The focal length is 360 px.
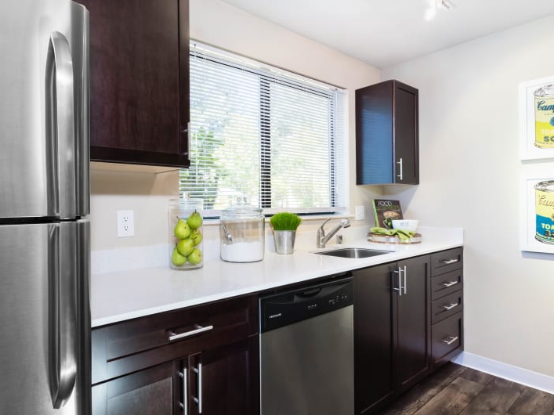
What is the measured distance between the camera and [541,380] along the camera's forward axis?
2542mm

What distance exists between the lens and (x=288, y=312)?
1.53 meters

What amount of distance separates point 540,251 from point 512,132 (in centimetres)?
82

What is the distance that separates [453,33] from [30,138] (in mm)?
2850

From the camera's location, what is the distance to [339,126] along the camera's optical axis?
3006 mm

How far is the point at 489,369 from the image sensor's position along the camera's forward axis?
276 cm

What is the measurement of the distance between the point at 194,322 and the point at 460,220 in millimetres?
2381

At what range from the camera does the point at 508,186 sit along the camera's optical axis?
2.66 meters

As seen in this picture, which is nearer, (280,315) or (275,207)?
(280,315)

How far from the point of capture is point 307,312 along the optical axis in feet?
5.26

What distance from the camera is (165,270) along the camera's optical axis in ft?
5.55

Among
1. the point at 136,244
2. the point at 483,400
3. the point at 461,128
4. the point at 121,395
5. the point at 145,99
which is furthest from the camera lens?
the point at 461,128

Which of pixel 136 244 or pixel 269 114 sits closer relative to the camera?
pixel 136 244

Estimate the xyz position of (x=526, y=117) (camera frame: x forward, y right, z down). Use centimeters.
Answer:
(256, 164, -60)

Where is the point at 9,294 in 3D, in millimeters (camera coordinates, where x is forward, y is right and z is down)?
(641, -509, 164)

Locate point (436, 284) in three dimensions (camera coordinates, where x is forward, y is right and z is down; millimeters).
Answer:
(2572, 1070, 523)

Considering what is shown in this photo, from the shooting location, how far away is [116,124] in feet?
4.23

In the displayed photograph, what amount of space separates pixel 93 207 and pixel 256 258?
871 mm

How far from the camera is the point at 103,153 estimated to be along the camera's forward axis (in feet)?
4.14

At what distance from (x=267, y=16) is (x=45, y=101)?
192 cm

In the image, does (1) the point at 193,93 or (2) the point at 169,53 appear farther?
(1) the point at 193,93

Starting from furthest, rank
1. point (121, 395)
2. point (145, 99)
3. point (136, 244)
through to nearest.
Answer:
1. point (136, 244)
2. point (145, 99)
3. point (121, 395)

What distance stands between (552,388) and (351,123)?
224cm
